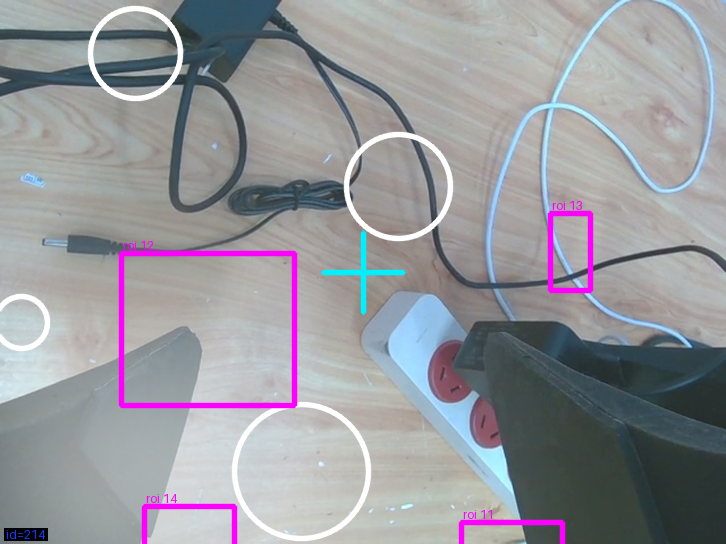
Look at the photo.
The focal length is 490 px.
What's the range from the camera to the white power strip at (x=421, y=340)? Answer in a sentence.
From the lens, the white power strip at (x=421, y=340) is about 276 millimetres away.
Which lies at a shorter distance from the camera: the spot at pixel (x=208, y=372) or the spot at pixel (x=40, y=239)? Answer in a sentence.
Of the spot at pixel (x=208, y=372) and the spot at pixel (x=40, y=239), the camera is closer to the spot at pixel (x=40, y=239).
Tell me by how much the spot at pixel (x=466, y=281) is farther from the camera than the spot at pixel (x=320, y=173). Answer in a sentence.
Compared with the spot at pixel (x=320, y=173), the spot at pixel (x=466, y=281) is farther from the lens by 50 millimetres.
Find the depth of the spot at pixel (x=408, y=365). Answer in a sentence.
From the viewpoint of this photo, the spot at pixel (x=408, y=365) is 272 millimetres away.
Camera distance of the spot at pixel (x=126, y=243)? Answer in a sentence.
Measured from the camera, the spot at pixel (x=126, y=243) is 227 millimetres away.
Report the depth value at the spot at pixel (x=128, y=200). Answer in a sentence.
The scene depth at the spot at pixel (x=128, y=200) is 227 millimetres.
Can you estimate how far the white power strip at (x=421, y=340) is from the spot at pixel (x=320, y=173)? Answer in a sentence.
The white power strip at (x=421, y=340) lies at a distance from the spot at pixel (x=320, y=173) of about 110 millimetres.
